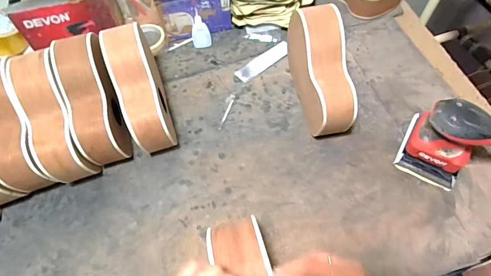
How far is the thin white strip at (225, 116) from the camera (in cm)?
68.3
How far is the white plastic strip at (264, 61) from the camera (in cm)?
74.0
